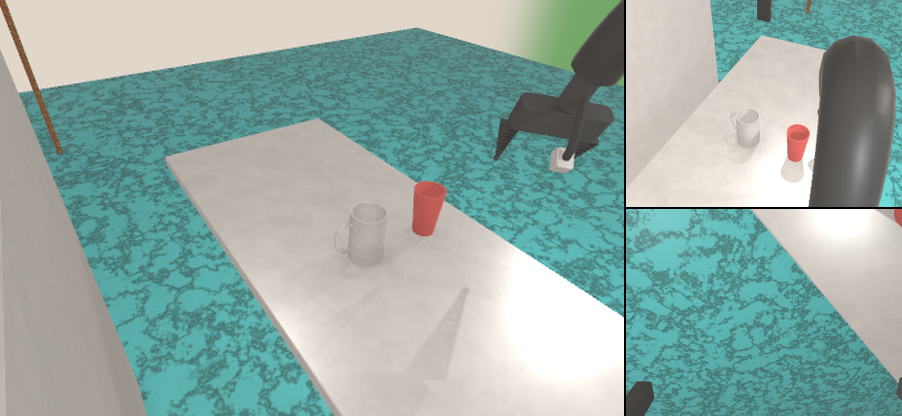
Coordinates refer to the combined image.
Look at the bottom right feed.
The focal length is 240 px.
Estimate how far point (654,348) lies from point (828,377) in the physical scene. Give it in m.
1.46m.
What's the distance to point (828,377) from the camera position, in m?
2.14m.
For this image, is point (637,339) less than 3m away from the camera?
Yes.
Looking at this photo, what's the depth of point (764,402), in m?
2.27m.
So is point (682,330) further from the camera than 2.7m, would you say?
No.
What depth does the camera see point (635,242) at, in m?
1.12m.
